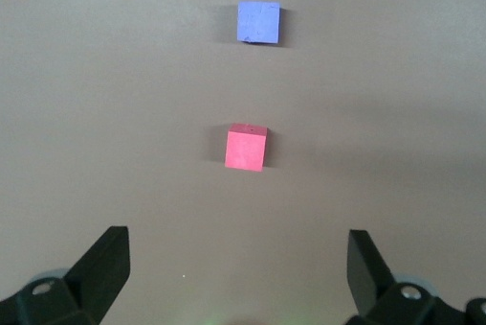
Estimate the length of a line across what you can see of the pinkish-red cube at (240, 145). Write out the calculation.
Actual size ≈ 6.3 cm
Endpoints: (225, 144), (265, 149)
Apparent size = √((265 − 225)² + (149 − 144)²) = 40 px
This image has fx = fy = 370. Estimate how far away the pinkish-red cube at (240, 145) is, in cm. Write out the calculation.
Distance from the camera = focal length × actual size ÷ apparent size = 370 × 6.3 ÷ 40 = 58.3 cm
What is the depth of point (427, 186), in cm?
64.4
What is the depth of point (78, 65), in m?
0.633
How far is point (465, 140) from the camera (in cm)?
62.8
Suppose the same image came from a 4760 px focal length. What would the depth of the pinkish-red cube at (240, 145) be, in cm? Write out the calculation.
Distance from the camera = focal length × actual size ÷ apparent size = 4760 × 6.3 ÷ 40 = 749.7 cm
